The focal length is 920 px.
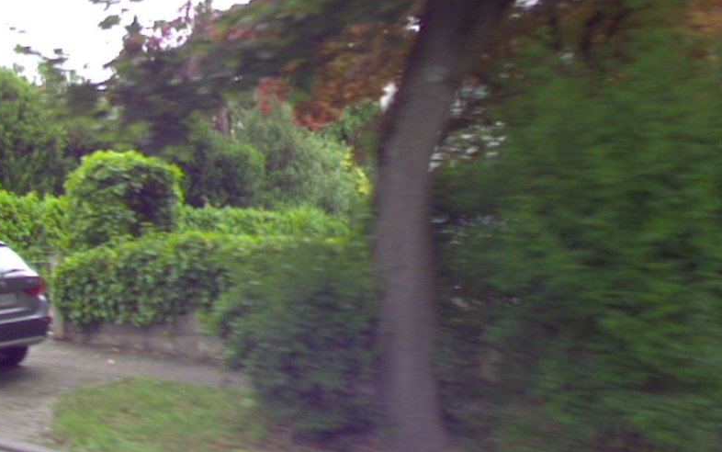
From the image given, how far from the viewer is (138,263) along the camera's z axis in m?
11.4

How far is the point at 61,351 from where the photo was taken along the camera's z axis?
36.9 ft

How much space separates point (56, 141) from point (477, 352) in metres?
15.2

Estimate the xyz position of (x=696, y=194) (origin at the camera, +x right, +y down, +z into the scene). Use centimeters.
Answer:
(163, -16, 511)

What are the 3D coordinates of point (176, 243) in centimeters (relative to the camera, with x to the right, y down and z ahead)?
(-226, 22, 1116)

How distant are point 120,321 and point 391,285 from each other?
6.23 m

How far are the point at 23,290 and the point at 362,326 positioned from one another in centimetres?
478

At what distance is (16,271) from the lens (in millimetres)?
9223

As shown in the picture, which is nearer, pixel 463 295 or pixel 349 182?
pixel 463 295

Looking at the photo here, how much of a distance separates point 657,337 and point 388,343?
1766mm

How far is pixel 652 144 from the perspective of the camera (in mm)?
5234

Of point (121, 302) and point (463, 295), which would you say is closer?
point (463, 295)

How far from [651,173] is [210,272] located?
6675 mm

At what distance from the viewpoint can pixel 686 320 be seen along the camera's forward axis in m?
5.21

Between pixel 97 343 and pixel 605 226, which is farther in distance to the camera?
pixel 97 343

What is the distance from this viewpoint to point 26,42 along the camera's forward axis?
6.17m

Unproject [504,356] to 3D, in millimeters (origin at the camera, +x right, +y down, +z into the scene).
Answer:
(939, 872, 6716)

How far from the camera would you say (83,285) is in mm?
12047

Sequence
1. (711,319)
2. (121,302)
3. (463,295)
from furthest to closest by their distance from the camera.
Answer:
(121,302) > (463,295) > (711,319)

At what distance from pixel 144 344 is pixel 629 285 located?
7547mm

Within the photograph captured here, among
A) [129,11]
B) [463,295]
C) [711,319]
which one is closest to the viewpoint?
[711,319]

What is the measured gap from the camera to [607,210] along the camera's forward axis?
5.31 m

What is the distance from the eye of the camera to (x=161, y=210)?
13279mm
